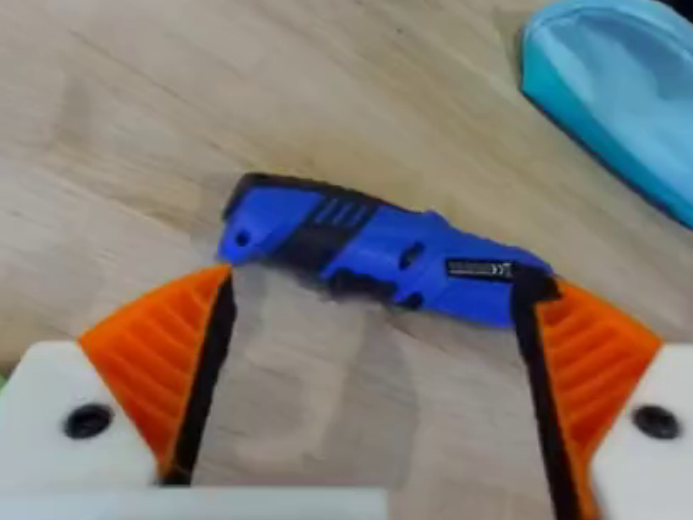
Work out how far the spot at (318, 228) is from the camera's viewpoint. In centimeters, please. 27.7 centimeters
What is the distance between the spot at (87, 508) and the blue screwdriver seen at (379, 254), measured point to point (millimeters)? 194 millimeters
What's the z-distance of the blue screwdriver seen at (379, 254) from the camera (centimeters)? 28.3 centimeters
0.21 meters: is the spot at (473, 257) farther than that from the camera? yep
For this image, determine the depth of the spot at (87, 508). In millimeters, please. 103 millimeters
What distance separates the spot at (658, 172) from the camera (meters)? 0.430 meters
